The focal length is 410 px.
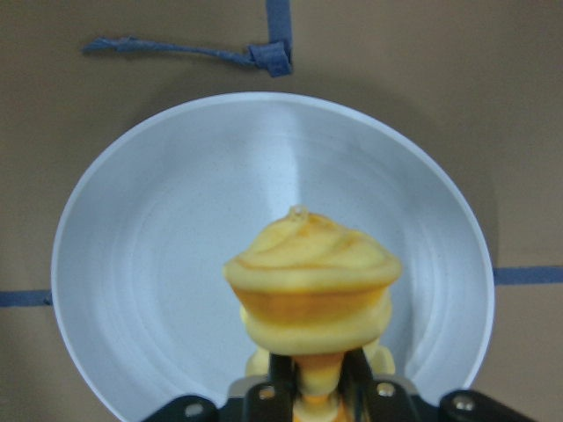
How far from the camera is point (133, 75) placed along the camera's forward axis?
18.3cm

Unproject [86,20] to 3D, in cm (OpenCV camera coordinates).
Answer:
(-8.5, -8.4, 17.7)

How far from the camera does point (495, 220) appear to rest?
0.192 metres

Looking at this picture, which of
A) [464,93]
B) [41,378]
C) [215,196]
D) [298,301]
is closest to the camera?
[298,301]

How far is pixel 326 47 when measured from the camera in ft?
0.568

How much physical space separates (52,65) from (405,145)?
162mm

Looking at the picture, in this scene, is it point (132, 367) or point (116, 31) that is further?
point (132, 367)

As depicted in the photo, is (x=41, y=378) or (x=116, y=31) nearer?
(x=116, y=31)

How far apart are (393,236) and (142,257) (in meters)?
0.125

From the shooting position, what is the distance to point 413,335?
0.207 meters

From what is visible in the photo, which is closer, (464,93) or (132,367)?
(464,93)

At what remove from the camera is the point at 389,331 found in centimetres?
21.3

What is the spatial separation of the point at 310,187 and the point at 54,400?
0.204 metres

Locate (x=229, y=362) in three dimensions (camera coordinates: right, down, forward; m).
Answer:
(-0.029, 0.083, 0.225)

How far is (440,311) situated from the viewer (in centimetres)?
19.7

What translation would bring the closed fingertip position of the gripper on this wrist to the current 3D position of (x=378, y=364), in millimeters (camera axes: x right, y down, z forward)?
(30, 8, 17)

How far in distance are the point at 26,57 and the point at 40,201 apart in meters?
0.069

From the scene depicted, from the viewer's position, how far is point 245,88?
18.1cm

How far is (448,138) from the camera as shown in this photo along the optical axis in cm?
18.1

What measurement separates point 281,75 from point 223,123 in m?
0.033

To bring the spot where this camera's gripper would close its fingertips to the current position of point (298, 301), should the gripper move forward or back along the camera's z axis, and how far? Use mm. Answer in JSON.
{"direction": "back", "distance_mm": 30}

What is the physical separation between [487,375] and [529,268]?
0.065m

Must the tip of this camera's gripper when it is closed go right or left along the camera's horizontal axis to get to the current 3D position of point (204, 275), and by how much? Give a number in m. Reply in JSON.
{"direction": "left", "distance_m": 0.052}

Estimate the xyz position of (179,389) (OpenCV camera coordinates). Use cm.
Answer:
(-5.7, 9.8, 22.5)

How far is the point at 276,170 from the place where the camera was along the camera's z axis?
190mm

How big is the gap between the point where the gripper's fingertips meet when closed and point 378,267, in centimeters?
4.7

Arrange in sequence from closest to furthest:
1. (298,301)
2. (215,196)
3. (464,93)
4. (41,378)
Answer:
(298,301) → (464,93) → (215,196) → (41,378)
